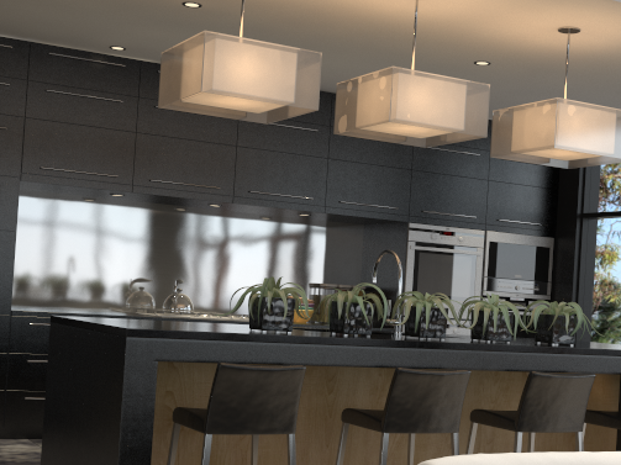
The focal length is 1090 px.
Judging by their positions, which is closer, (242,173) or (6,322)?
(6,322)

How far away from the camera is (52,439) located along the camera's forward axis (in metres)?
4.92

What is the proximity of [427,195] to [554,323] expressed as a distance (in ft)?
10.4

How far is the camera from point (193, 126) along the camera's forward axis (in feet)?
24.6

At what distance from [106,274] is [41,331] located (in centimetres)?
99

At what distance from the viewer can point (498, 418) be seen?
495 cm

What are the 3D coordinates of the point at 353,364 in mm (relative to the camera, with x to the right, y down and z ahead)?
(179, 548, 4490)

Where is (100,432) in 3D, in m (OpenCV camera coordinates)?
(-0.81, 0.78, 4.27)

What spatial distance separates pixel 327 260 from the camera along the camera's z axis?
8.71 metres

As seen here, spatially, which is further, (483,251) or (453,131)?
(483,251)

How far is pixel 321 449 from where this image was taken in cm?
506

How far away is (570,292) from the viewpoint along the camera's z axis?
8.66 meters

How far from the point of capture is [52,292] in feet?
25.4

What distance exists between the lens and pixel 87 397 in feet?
14.7

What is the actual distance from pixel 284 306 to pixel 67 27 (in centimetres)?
291

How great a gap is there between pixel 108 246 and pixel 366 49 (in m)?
2.53

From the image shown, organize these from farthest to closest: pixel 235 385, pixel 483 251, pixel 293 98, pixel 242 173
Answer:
1. pixel 483 251
2. pixel 242 173
3. pixel 293 98
4. pixel 235 385

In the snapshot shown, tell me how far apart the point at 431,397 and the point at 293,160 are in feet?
11.7

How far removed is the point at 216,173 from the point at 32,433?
82.8 inches

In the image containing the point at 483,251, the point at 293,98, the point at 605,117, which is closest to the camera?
the point at 293,98

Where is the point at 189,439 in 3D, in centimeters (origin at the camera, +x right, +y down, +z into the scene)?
(-53, 91, 477)

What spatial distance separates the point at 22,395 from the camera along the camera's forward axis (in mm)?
6958

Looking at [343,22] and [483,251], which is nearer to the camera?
[343,22]
